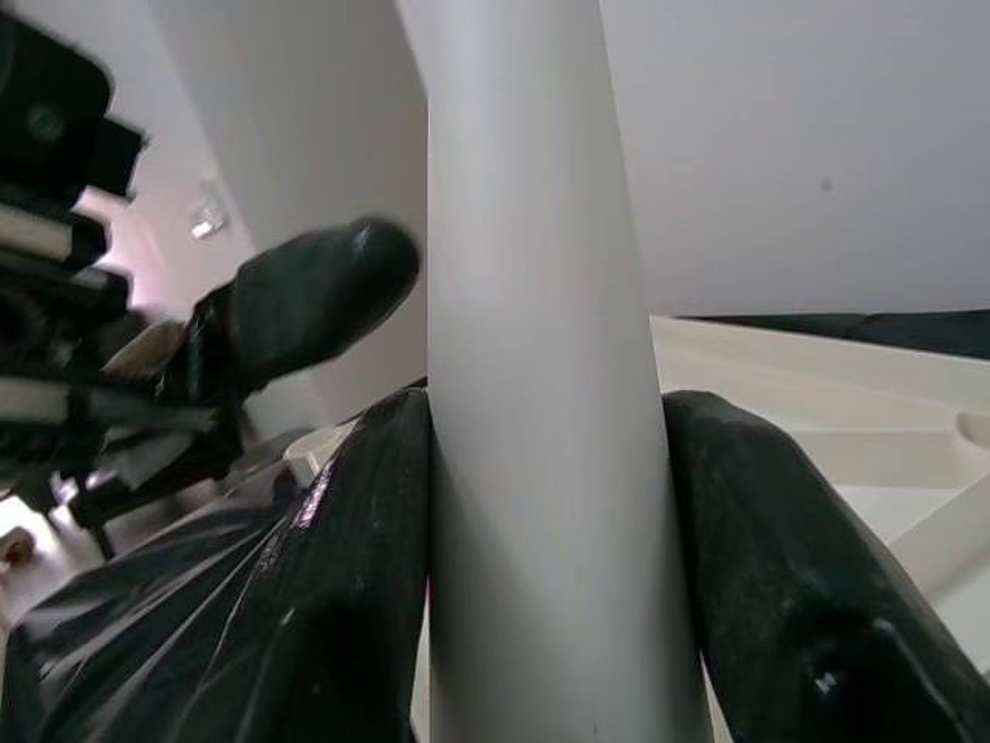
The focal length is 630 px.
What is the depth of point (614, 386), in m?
0.08
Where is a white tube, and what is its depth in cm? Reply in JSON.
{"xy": [562, 630], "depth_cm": 6.9}
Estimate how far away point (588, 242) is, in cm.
8.5
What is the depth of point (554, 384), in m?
0.08
